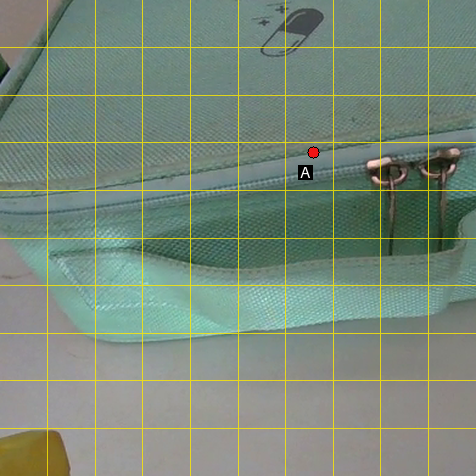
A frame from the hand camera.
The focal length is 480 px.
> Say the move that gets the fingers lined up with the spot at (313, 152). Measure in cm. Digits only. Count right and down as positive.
+0.3, -4.4
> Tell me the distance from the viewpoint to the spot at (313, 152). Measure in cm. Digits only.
14.2
